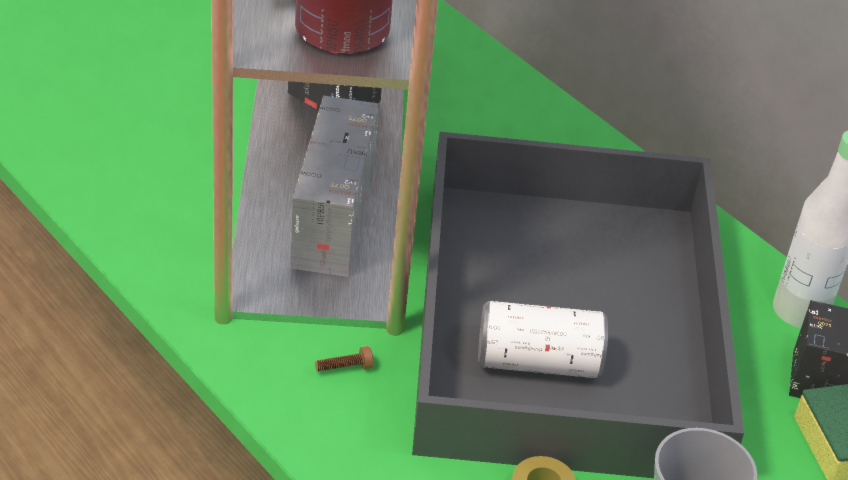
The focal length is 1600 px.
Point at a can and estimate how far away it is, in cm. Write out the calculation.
Pixel: (543, 339)
Edges: (480, 333), (606, 345)
Apparent span = sqrt((606 - 480)^2 + (345 - 333)^2) = 127 px
True span: about 12.3 cm
Distance = focal length * true span / apparent span = 1600 * 12.3 / 127 = 155.0 cm
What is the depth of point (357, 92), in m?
1.84
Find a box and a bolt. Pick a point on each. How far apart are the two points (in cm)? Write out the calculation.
Box: pixel (334, 186), depth: about 162.1 cm
Bolt: pixel (347, 360), depth: about 157.4 cm
Gap across the image: about 17.4 cm
Depth gap = 162.1 - 157.4 = 4.7 cm
Distance = sqrt(gap across the image^2 + depth gap^2) = sqrt(17.4^2 + 4.7^2) = 18.0 cm
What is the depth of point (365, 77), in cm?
141.9
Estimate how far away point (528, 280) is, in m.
1.70
